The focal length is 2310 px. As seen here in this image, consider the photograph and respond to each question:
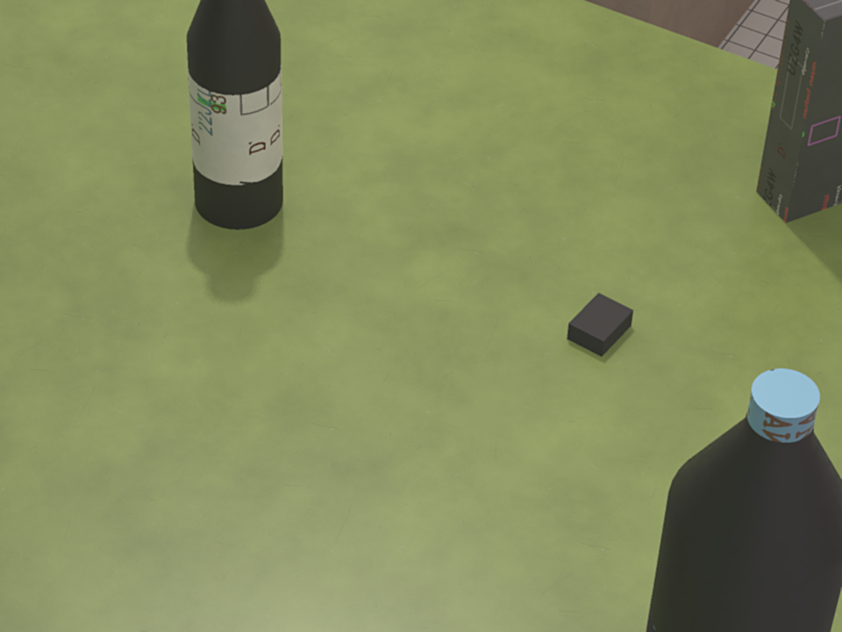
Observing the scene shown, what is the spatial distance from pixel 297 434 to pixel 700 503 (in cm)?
41.5

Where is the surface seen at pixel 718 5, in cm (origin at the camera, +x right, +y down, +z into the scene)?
(33.9, -35.3, 263.5)

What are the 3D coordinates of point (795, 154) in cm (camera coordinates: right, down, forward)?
(24.7, -10.7, 152.5)

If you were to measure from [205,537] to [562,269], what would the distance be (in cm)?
32.2

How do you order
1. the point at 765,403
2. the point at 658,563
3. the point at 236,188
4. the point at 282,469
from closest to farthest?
the point at 765,403 → the point at 658,563 → the point at 282,469 → the point at 236,188

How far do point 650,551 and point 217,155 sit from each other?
1.275ft

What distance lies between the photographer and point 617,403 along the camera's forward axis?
1.441 metres

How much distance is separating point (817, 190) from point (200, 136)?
0.415 m

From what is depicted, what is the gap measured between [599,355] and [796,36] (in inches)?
9.47

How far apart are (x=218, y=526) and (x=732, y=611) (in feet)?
1.305

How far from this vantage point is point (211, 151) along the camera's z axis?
1.501m

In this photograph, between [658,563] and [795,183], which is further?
[795,183]

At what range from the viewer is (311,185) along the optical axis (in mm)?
1578

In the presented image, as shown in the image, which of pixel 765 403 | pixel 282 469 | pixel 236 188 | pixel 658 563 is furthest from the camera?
pixel 236 188

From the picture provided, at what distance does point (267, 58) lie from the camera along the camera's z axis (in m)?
1.456

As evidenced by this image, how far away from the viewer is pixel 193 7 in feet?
5.631

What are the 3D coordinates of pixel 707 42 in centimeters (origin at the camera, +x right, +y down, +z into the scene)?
(32.8, -31.3, 265.0)

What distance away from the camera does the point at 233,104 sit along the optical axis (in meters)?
1.468

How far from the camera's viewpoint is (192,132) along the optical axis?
4.951 ft

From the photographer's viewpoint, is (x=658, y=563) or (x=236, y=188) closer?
(x=658, y=563)

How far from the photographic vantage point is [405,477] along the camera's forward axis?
1.392m

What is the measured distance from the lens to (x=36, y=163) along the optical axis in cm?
158.6
